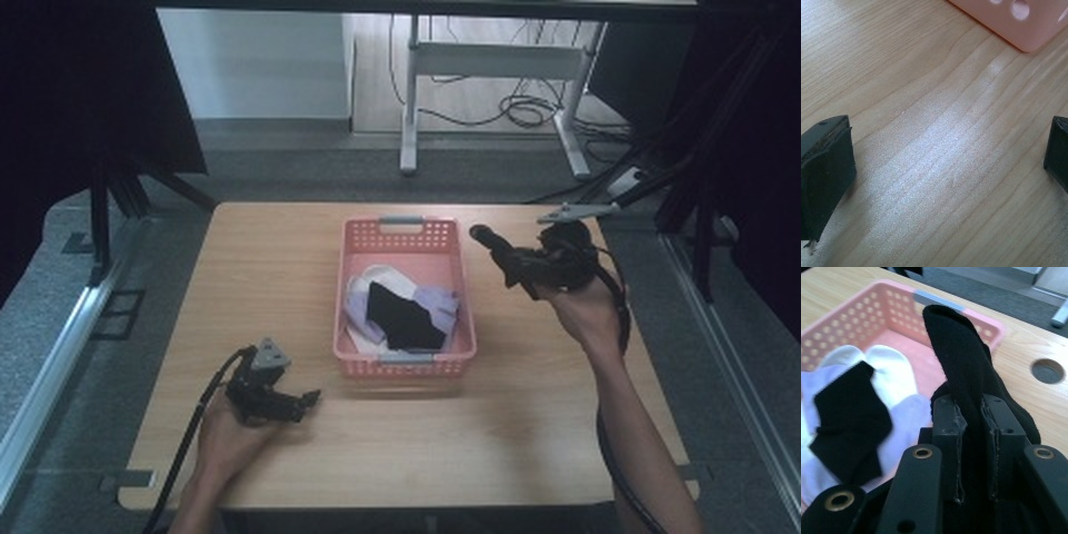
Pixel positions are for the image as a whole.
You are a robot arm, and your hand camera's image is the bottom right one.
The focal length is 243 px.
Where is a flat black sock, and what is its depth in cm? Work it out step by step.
Pixel: (849, 419)
Edge pixels: (820, 419), (891, 426)
Span in the image = √((891 − 820)² + (426 − 419)²) = 71 px
Actual span ≈ 8.4 cm
Distance = focal length × actual span / span in the image = 243 × 8.4 / 71 = 28.7 cm
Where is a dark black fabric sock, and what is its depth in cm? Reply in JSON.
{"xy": [956, 345], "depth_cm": 10.1}
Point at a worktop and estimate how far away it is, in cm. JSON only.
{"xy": [1048, 371], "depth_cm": 36.9}
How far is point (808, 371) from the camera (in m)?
0.318
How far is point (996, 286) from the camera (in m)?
1.526
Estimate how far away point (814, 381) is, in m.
0.313
